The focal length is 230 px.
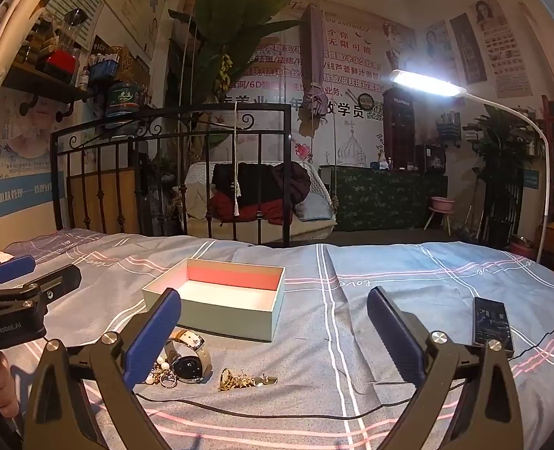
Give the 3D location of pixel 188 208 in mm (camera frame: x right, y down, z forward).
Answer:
(-629, -117, 1572)

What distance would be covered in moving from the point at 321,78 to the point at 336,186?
127.4cm

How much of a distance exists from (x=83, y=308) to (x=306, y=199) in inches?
62.56

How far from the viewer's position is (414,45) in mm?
2473

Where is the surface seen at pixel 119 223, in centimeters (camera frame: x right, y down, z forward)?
(-74.5, -0.6, 92.1)

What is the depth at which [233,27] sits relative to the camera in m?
1.434

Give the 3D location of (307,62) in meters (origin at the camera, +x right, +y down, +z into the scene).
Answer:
(0.384, -1.981, 2.338)

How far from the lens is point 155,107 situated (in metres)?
2.003

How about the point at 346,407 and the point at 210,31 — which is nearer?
the point at 346,407

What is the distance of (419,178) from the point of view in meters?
2.533

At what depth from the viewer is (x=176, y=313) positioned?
0.096 metres

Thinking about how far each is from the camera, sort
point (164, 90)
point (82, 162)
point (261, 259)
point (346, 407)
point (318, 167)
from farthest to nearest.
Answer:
point (318, 167) > point (164, 90) > point (82, 162) > point (261, 259) > point (346, 407)

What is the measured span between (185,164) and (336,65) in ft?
7.602

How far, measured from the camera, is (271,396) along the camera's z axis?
0.173 m

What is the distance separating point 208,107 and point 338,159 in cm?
220.8

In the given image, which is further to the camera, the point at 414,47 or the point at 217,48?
the point at 414,47

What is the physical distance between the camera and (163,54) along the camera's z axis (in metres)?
1.878

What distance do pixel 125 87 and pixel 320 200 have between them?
162.0 cm

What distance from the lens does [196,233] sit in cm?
144.9

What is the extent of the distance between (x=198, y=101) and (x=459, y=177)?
3276 mm

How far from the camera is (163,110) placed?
2.667ft

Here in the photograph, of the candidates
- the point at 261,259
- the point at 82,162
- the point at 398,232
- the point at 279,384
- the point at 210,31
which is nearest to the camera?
the point at 279,384

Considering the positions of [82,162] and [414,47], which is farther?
[414,47]
